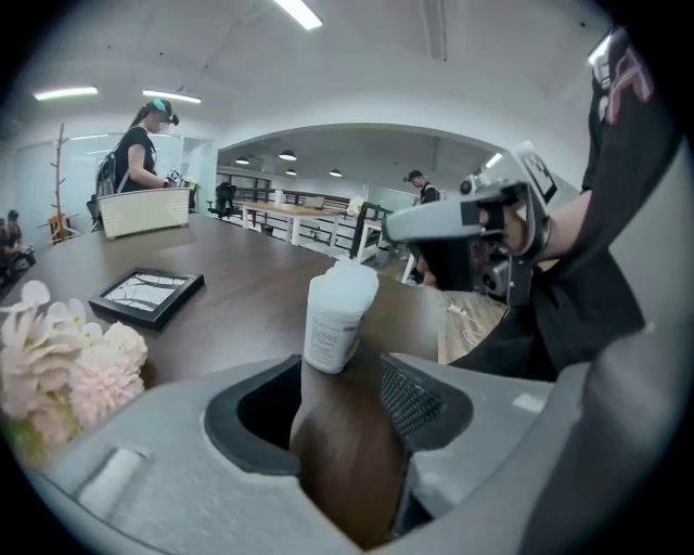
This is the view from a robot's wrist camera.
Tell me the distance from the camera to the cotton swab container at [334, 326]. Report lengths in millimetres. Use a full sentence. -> Measured from the camera, the cotton swab container at [334, 326] is 107 mm away.
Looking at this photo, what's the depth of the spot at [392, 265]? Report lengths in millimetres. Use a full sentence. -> The photo places the spot at [392, 265] at a depth of 3201 mm.
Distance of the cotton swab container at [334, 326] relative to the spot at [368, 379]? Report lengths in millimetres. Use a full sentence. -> The spot at [368, 379] and the cotton swab container at [334, 326] are 73 mm apart.
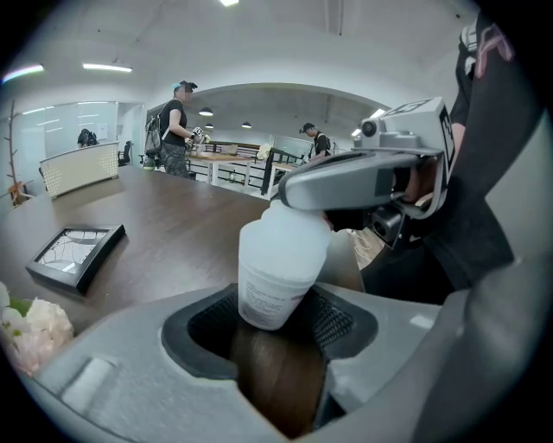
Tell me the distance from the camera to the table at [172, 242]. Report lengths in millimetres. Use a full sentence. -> Measured from the camera, the table at [172, 242] is 144 mm away.
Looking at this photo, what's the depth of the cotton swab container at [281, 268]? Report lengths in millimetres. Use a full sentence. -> The photo places the cotton swab container at [281, 268] at a depth of 67 mm.
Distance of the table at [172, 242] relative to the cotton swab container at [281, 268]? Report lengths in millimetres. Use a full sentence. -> The cotton swab container at [281, 268] and the table at [172, 242] are 157 mm apart.
